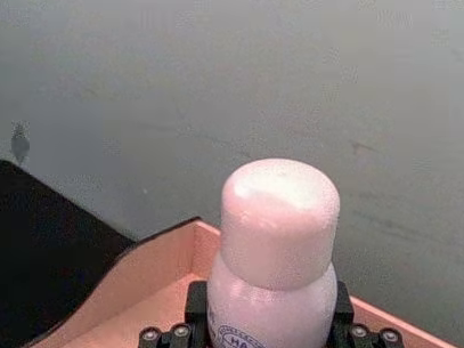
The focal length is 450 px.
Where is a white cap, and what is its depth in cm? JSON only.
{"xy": [279, 210], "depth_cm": 11.4}
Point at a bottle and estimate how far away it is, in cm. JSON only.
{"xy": [273, 282], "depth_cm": 12.1}
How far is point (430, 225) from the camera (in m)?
0.356
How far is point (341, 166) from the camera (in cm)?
39.6
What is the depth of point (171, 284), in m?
0.399
